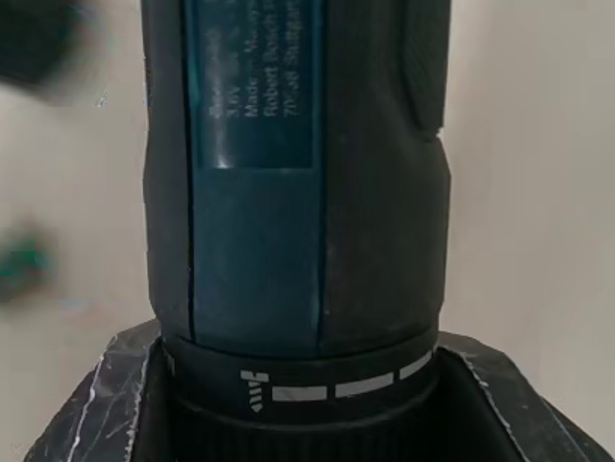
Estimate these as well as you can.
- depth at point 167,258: 7 cm
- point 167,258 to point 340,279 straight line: 2 cm
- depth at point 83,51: 19 cm
